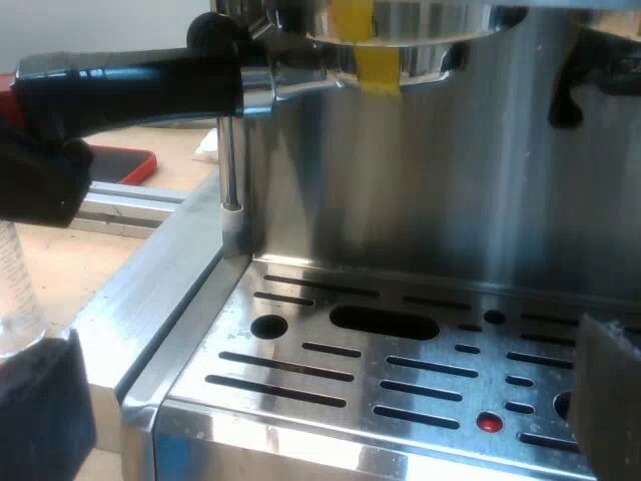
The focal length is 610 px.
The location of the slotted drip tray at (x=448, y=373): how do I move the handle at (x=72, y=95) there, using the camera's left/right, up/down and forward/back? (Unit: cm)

Right 13.7 cm, down 10.6 cm, forward 8.3 cm.

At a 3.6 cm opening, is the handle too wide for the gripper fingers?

Nope.

